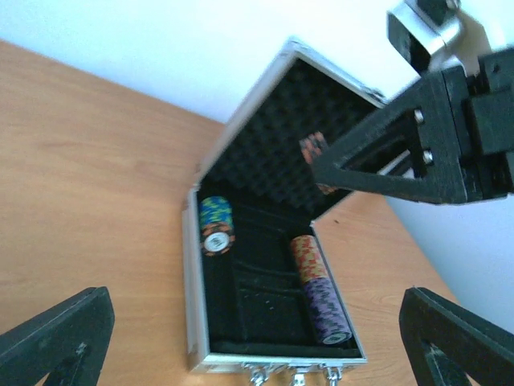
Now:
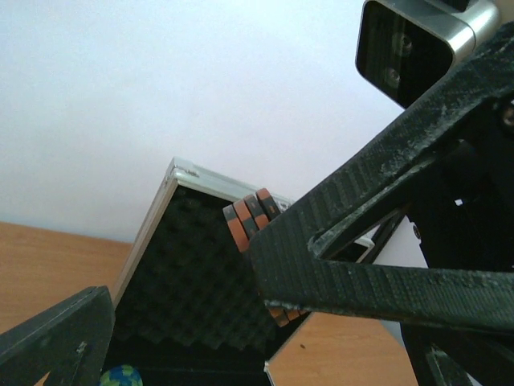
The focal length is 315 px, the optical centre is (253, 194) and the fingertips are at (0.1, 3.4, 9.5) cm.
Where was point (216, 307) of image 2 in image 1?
[288, 168]
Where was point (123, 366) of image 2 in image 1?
[218, 196]
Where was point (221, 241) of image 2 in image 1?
[308, 113]
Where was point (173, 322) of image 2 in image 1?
[254, 175]
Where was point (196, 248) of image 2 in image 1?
[288, 115]
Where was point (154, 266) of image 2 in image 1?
[254, 124]
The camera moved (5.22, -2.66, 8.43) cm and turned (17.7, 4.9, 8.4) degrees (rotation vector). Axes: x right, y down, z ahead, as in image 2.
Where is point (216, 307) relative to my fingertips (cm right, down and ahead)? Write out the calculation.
Same point in image 1: (288, 168)
Lens distortion: small
Corrected for the turn = (288, 168) rotated by (-17.7, -4.9, -8.4) degrees = (264, 263)
Shift in x = 264 - 216 = 48 px
Pixels from centre = 264 - 253 = 11 px
Depth = (focal length * move right - pixels from centre * move ahead) / shift = (315 * 5.22 - 11 * 8.43) / 48 = (1644.3 - 92.73) / 48 = 1551.57 / 48 = 32.3 cm
Right of the camera = (x - centre x) * depth / focal length = (216 - 253) * 32.3 / 315 = -3.8 cm
Down from the camera = (y - centre y) * depth / focal length = (307 - 194) * 32.3 / 315 = 11.6 cm
Offset = (right, down, depth) - fingertips = (-3.8, 11.6, 32.3) - (0.1, 3.4, 9.5) = (-3.9, 8.2, 22.8) cm
Is that point where the fingertips would close? no
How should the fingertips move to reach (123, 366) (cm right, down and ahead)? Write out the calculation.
Same point in image 1: (218, 196)
Lens distortion: small
Corrected for the turn = (218, 196) rotated by (-17.7, -4.9, -8.4) degrees = (196, 305)
Shift in x = 196 - 123 = 73 px
Pixels from centre = 196 - 253 = -57 px
Depth = (focal length * move right - pixels from centre * move ahead) / shift = (315 * 5.22 - (-57) * 8.43) / 73 = (1644.3 - (-480.51)) / 73 = 2124.81 / 73 = 29.1 cm
Right of the camera ~ -12.2 cm
Down from the camera ~ 16.1 cm
Offset = (right, down, depth) - fingertips = (-12.2, 16.1, 29.1) - (0.1, 3.4, 9.5) = (-12.3, 12.7, 19.6) cm
Is that point where the fingertips would close? no
